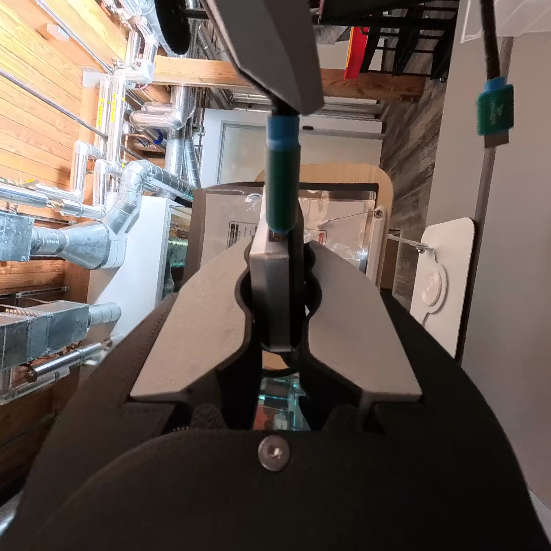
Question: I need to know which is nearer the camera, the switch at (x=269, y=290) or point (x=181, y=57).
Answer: The switch at (x=269, y=290).

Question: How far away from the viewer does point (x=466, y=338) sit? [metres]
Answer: About 0.364 m.

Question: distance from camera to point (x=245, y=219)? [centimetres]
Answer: About 47.2 cm.

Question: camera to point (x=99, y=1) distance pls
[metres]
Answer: About 2.268 m.

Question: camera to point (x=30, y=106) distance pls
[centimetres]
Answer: About 236.6 cm.

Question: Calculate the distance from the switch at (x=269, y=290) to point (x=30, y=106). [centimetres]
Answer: About 345.0 cm.

